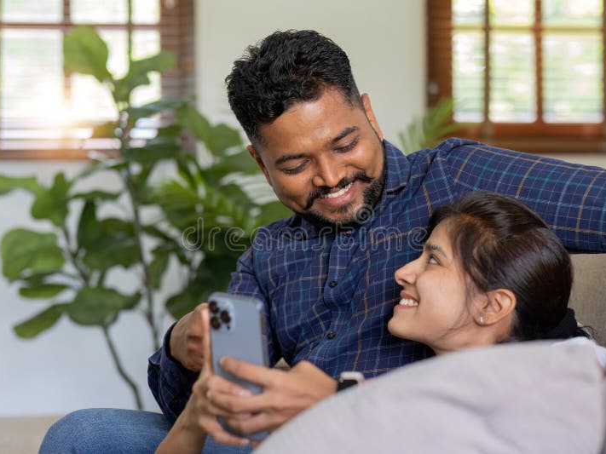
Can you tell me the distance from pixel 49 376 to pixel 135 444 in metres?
2.08

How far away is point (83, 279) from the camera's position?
9.56 ft

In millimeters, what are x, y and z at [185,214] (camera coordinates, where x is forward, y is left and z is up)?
(2714, 387, 42)

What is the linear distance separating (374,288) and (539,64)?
2268 millimetres

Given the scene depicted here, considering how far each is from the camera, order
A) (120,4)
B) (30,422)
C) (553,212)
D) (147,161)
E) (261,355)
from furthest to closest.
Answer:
1. (120,4)
2. (147,161)
3. (30,422)
4. (553,212)
5. (261,355)

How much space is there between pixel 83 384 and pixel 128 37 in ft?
4.50

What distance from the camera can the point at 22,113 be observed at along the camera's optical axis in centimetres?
320

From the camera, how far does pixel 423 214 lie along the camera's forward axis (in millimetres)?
1333

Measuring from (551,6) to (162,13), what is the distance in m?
1.54

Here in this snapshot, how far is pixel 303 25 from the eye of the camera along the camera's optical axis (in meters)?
3.21

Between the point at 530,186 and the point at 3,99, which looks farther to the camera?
the point at 3,99

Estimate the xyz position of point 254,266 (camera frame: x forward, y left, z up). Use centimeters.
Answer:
(149, 9, -7)

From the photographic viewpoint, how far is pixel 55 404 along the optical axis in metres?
3.26

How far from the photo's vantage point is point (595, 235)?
45.5 inches

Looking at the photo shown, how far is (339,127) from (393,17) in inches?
79.6

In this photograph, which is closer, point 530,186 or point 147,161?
point 530,186

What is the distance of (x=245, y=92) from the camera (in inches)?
55.7

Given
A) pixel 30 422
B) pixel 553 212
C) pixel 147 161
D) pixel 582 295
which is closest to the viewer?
pixel 553 212

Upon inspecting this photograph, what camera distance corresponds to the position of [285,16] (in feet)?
10.5

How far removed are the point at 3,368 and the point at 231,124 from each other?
1304 mm

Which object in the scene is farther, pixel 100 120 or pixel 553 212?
pixel 100 120

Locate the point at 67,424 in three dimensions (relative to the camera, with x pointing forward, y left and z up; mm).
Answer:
(1275, 363, -305)

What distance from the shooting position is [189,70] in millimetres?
3188
